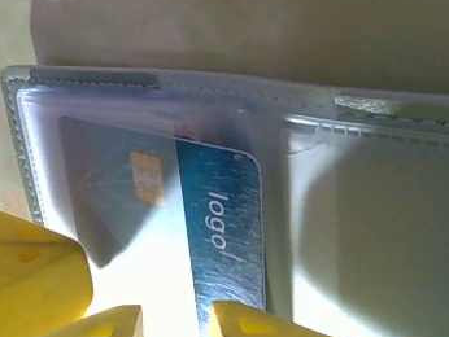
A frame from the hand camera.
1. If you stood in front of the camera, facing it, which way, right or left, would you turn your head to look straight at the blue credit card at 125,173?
right
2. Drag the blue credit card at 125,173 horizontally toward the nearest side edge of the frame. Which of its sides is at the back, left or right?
right
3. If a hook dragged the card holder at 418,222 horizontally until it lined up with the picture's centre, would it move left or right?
left
